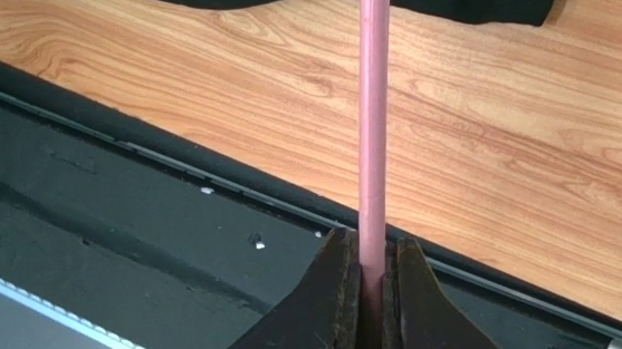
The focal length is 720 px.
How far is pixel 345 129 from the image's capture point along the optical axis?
0.38m

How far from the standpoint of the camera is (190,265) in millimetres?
436

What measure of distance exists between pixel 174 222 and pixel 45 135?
0.10 metres

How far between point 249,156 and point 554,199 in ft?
0.55

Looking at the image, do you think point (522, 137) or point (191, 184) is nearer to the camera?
point (522, 137)

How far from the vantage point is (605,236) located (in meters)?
0.33

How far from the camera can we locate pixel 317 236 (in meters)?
0.40

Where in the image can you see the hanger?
(376, 13)

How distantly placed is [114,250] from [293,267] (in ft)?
0.41

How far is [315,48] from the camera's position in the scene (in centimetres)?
37.3

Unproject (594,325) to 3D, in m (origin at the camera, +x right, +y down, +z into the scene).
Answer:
(0.139, 0.074, 0.341)

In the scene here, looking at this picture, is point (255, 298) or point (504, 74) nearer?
point (504, 74)

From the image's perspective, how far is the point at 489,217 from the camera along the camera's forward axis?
1.152 feet

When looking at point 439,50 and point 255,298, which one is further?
point 255,298

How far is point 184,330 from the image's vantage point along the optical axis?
0.45 m

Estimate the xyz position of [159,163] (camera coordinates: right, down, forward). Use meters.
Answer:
(-0.089, -0.007, 0.438)

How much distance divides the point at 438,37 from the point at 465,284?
126 millimetres

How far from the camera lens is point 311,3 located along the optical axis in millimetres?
368
